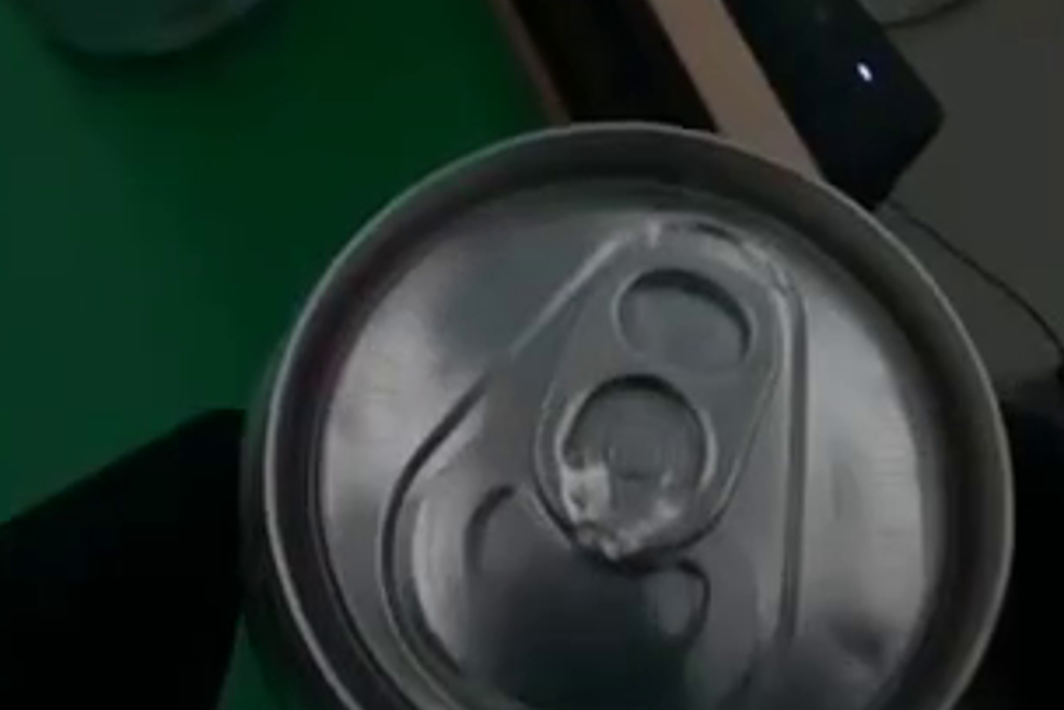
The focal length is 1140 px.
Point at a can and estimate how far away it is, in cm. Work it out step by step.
Location: (624, 480)
Edge pixels: (243, 503), (1009, 503)
Apparent size = 1009 - 243 = 766 px
True size ≈ 5.6 cm
Distance from the camera = focal length * true size / apparent size = 1140 * 5.6 / 766 = 8.3 cm
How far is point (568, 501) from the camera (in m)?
0.080
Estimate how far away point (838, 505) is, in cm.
8.4
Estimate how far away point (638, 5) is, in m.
0.214
